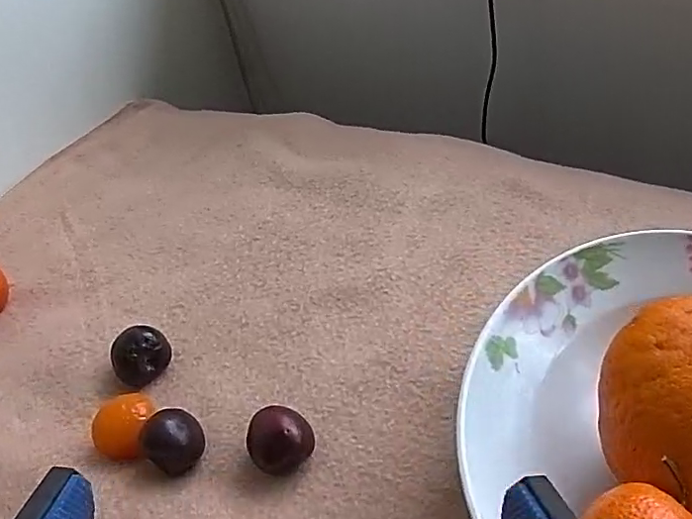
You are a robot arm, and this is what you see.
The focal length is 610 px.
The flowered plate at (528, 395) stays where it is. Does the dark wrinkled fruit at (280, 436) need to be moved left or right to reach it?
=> right
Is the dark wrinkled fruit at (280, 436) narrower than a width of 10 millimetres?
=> nope
